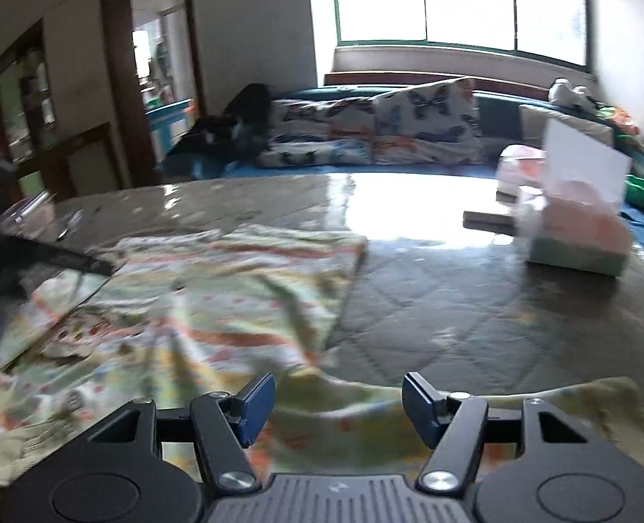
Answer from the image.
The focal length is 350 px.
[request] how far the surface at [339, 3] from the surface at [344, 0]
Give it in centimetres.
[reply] About 5.7 centimetres.
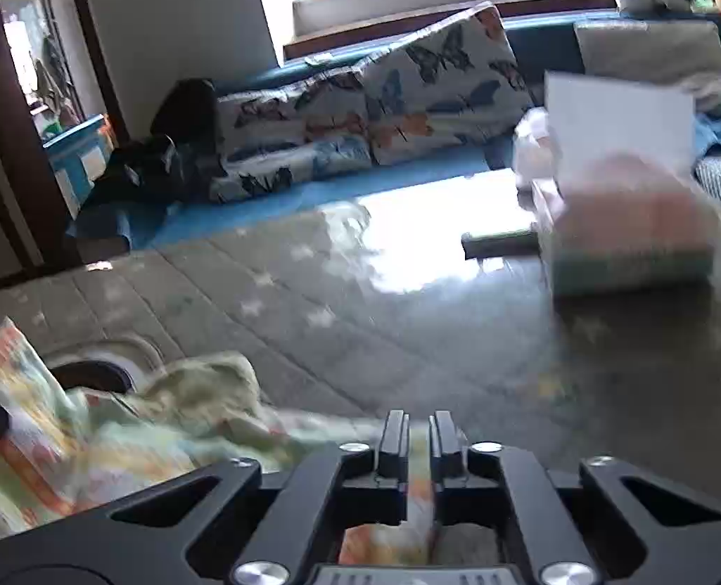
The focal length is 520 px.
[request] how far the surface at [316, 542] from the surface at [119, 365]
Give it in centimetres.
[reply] About 41.8 centimetres.
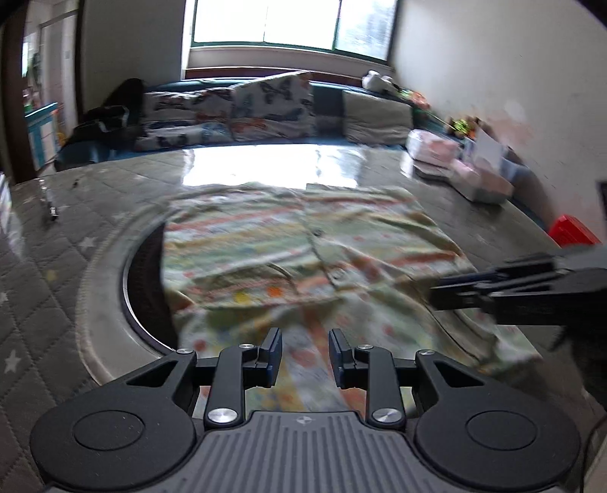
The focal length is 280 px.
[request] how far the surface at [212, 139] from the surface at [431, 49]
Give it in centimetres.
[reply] About 221.9 centimetres.
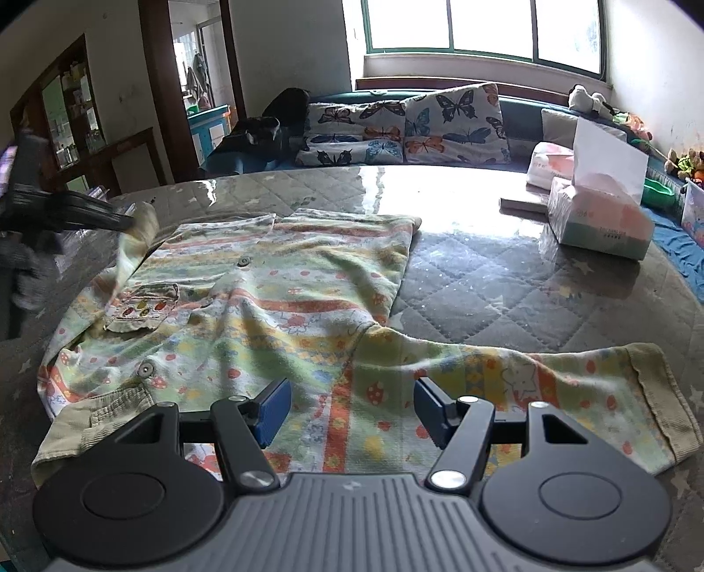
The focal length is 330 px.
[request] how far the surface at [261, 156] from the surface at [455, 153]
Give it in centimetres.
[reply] About 103.7 centimetres.
